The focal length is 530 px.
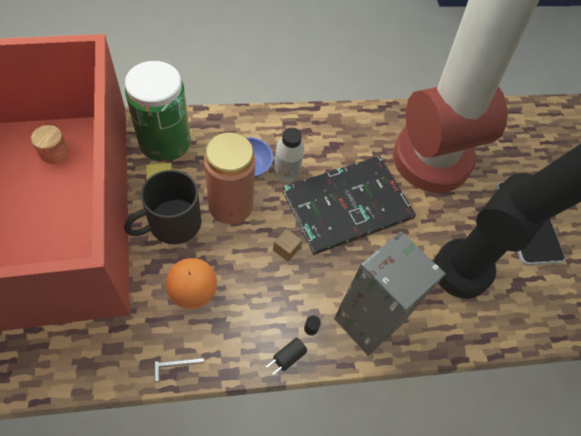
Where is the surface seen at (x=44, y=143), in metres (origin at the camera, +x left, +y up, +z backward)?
(0.387, 0.117, -0.824)

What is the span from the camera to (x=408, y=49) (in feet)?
6.59

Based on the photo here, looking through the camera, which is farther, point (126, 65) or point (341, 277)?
point (126, 65)

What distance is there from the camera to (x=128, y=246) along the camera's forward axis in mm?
801

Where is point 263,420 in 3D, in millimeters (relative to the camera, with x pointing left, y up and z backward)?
(67, -503, -1308)

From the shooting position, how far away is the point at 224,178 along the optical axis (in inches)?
28.35

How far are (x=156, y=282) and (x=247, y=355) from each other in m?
0.17

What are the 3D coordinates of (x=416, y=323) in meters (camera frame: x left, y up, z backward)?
(-0.187, -0.157, -0.782)

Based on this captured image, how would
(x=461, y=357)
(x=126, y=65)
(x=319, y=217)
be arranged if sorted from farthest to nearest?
(x=126, y=65)
(x=319, y=217)
(x=461, y=357)

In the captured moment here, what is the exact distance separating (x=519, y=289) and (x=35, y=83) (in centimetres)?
82.6

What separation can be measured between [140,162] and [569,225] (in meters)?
0.73

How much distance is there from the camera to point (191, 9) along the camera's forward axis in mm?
2009

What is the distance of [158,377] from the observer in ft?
2.31

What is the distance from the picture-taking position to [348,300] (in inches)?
27.28

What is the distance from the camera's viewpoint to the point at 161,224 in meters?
0.76

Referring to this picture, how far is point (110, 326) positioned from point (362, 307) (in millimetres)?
355

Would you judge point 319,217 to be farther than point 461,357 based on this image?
Yes

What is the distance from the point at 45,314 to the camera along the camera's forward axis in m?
0.70

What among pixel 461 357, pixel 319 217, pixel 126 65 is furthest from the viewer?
pixel 126 65

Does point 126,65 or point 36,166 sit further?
point 126,65

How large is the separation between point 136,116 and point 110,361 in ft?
1.16

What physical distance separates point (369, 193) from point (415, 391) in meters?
0.73

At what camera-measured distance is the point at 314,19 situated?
2.04 m
